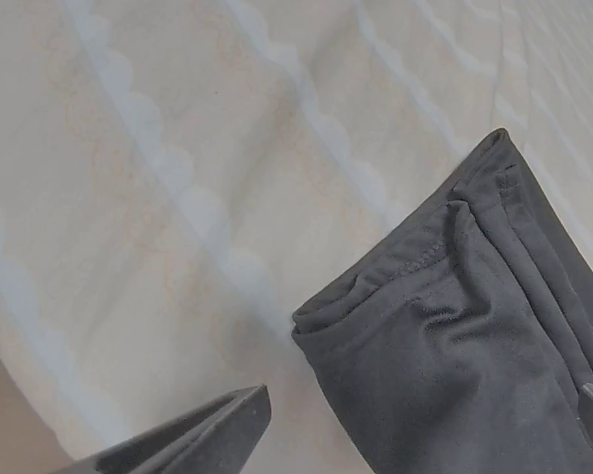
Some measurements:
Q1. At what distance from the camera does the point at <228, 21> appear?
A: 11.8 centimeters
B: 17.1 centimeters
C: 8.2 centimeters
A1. B

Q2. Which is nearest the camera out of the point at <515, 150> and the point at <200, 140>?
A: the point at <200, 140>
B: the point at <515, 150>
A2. A

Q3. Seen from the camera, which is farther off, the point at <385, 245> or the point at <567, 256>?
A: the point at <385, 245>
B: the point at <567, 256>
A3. B

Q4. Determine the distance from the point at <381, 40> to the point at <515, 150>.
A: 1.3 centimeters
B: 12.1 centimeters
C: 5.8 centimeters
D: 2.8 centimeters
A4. B

